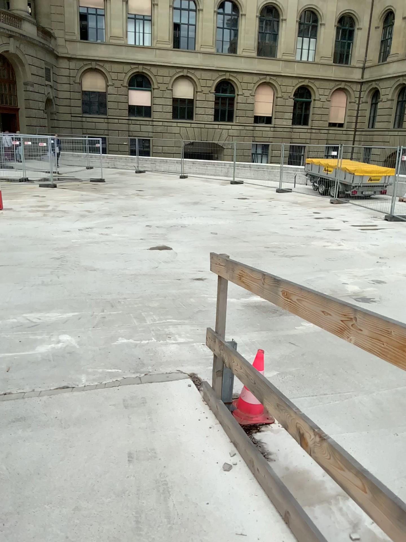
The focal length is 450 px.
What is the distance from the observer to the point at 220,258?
9.30ft

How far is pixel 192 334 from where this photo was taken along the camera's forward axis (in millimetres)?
4406

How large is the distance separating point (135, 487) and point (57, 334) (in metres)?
2.39

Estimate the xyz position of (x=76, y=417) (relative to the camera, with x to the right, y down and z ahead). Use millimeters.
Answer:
(-826, 954, 2896)

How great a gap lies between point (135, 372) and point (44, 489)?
143 cm

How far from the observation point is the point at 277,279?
203 cm

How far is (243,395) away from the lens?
10.4ft

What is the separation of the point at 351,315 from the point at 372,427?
1989 millimetres

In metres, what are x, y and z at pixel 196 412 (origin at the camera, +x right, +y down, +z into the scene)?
(-0.05, 0.95, 2.97)

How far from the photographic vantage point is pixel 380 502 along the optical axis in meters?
1.36

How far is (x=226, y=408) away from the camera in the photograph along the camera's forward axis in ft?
10.0

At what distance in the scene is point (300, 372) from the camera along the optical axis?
12.2 feet

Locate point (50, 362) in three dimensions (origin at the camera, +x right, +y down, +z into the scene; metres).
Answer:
(-1.28, 0.77, 3.74)

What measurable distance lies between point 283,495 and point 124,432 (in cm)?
109

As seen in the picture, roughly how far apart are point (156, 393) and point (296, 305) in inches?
68.3

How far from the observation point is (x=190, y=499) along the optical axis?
2.13 metres

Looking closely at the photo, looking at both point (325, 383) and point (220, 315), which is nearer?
point (220, 315)

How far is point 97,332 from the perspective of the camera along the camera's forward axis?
438cm

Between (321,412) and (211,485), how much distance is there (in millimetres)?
1272
